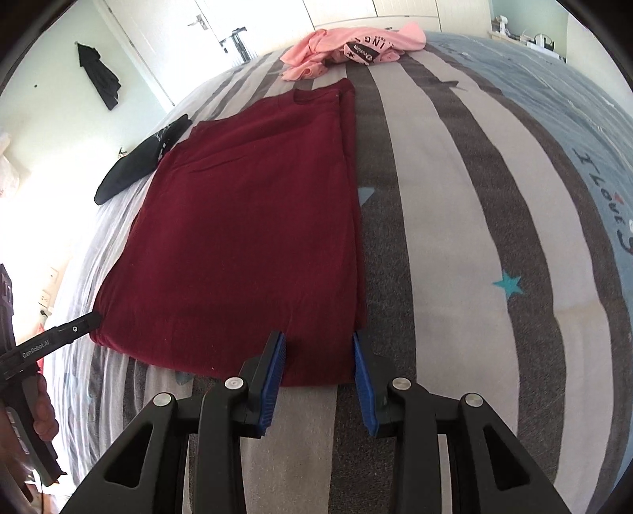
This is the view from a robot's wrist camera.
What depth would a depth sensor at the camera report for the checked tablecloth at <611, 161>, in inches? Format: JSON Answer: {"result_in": null}
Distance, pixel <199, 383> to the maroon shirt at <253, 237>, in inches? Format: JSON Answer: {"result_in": 4.3}
